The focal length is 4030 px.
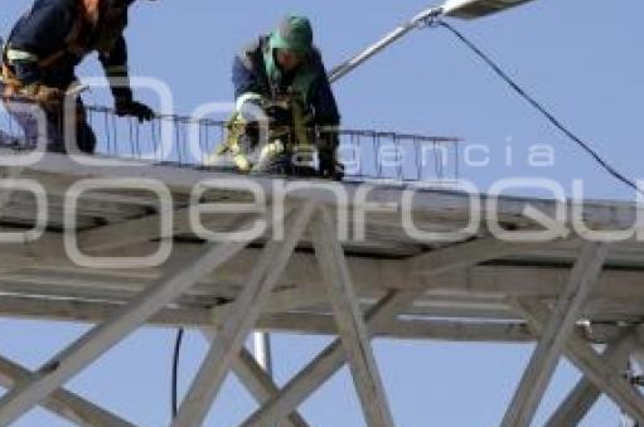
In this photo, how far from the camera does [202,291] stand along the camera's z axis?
1478 inches

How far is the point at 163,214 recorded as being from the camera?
33.4 meters

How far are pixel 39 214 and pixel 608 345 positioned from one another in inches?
355

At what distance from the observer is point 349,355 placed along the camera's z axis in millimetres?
34483

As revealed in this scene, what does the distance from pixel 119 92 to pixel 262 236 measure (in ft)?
5.76

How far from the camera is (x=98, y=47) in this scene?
1322 inches

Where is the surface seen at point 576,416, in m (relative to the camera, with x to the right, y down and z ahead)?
(2.51, 2.00, 39.68)

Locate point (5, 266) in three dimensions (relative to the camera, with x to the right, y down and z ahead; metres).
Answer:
(-2.68, 0.45, 34.13)

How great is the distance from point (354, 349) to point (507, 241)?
2.18 m

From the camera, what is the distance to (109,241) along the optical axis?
34224mm

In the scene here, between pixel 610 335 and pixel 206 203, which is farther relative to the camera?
pixel 610 335

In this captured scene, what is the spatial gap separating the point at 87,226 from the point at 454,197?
10.4ft

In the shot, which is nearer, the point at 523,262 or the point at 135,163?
the point at 135,163

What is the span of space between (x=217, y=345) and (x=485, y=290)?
516 centimetres

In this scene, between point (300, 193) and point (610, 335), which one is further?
point (610, 335)

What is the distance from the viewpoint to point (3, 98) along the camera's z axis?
104 feet

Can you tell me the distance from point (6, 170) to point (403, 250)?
21.4ft

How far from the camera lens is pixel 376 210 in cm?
3388

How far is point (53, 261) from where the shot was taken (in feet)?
113

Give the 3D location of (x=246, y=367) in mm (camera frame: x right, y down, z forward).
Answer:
(-710, 1443, 37830)

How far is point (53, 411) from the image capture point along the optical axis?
36866 mm
